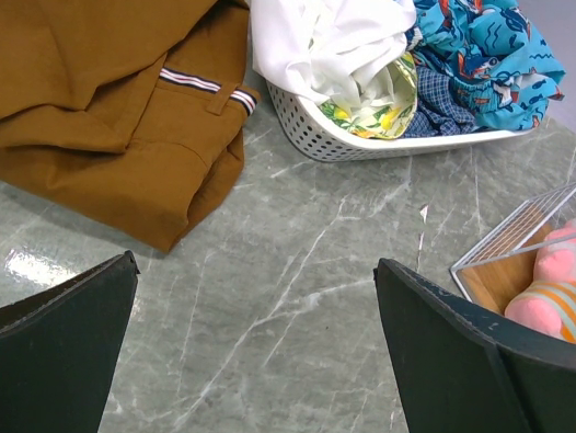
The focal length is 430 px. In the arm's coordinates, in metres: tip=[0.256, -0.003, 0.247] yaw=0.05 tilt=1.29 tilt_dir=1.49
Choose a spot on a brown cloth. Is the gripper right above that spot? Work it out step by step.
Brown cloth: pixel (60, 53)
Where the gripper would land: (150, 334)
Offset right in the image ~ -0.104 m
Offset up in the image ~ 0.205 m
Image right, in the arm's axes = (cos(yaw), sin(yaw)) = (cos(0.05), sin(0.05)) = (0.999, 0.050)
Image up, in the arm's axes = (-sin(yaw), cos(yaw)) = (-0.050, 0.999)
Move = offset right * image right + offset up * image up = -0.104 * (0.999, 0.050) + 0.205 * (-0.050, 0.999) = (-0.114, 0.200) m
Target = tip + move = (0.256, -0.003) + (-0.114, 0.200) = (0.142, 0.197) m
Length of the move = sqrt((-0.114)**2 + 0.200**2) = 0.230 m
Lined up (within 0.02 m)? 0.230 >= 0.02, so no
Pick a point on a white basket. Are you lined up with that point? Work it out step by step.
White basket: pixel (315, 136)
Where the gripper would land: (150, 334)
Offset right in the image ~ 0.126 m
Offset up in the image ~ 0.187 m
Image right, in the arm's axes = (cos(yaw), sin(yaw)) = (cos(0.05), sin(0.05)) = (0.999, 0.050)
Image up, in the arm's axes = (-sin(yaw), cos(yaw)) = (-0.050, 0.999)
Move = offset right * image right + offset up * image up = 0.126 * (0.999, 0.050) + 0.187 * (-0.050, 0.999) = (0.117, 0.193) m
Target = tip + move = (0.256, -0.003) + (0.117, 0.193) = (0.373, 0.190) m
Length of the move = sqrt(0.117**2 + 0.193**2) = 0.226 m
Lined up (within 0.02 m)? 0.226 >= 0.02, so no
